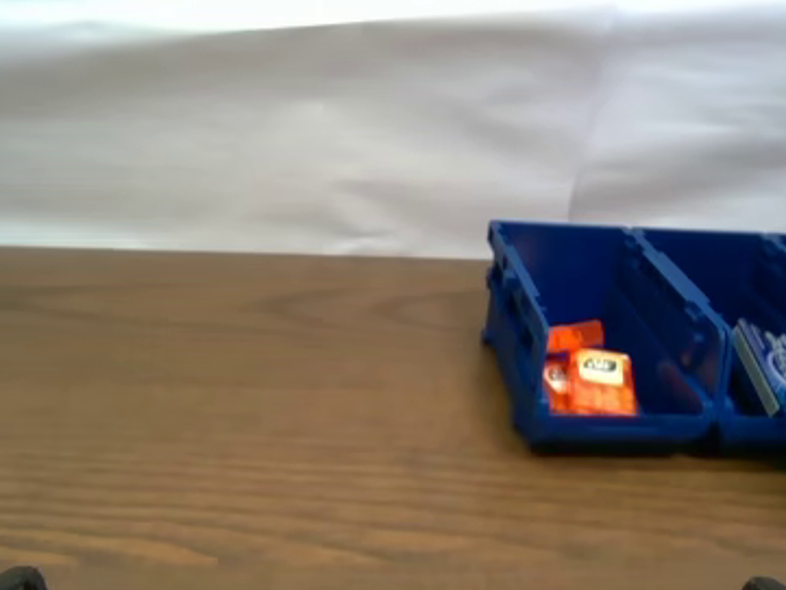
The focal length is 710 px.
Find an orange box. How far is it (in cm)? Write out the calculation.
Location: (602, 369)
Endpoints: (571, 382), (632, 382)
Size in the image = 632 - 571 = 61 px
Physical size: about 3.5 cm
Distance = focal length * physical size / size in the image = 710 * 3.5 / 61 = 40.7 cm
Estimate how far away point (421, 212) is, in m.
0.602
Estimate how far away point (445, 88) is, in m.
0.548
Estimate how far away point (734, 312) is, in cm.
51.0
